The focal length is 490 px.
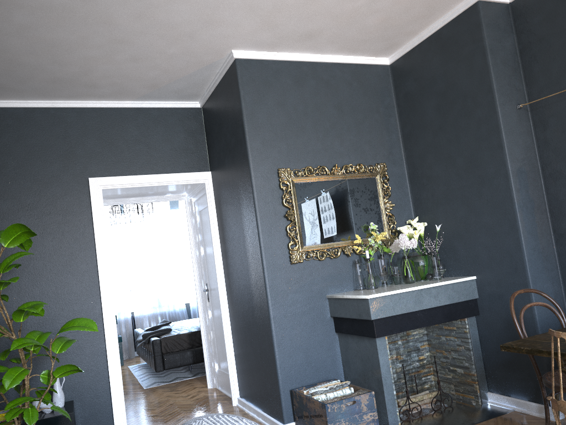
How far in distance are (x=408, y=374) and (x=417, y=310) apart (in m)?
0.84

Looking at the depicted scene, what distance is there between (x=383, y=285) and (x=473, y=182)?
1057mm

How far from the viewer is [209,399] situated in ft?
16.5

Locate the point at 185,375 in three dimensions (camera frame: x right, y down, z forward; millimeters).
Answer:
(-1285, 2041, 6455)

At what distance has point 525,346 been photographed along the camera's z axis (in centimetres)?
232

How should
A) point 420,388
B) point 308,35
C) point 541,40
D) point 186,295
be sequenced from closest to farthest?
point 541,40 < point 308,35 < point 420,388 < point 186,295

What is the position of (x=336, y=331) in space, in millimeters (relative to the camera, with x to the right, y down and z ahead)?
(428, 888, 3929)

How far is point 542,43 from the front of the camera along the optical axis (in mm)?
3434

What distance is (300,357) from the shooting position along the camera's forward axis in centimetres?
380

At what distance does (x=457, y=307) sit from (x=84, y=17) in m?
3.31

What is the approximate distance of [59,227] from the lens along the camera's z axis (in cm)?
431

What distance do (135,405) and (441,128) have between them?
414 centimetres

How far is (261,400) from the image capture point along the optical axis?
4.10 meters

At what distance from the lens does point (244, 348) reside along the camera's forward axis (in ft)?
14.5

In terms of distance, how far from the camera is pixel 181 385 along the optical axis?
590 centimetres

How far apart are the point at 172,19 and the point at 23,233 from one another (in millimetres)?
1712

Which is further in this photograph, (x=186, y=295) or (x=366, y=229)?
(x=186, y=295)

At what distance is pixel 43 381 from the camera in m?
3.20

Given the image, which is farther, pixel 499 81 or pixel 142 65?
pixel 142 65

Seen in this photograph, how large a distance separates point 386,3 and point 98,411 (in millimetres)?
4018

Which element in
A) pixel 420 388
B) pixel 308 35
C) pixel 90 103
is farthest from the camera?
pixel 90 103

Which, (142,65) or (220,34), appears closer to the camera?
(220,34)

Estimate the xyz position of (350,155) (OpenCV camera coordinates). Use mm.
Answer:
(585, -562, 4235)
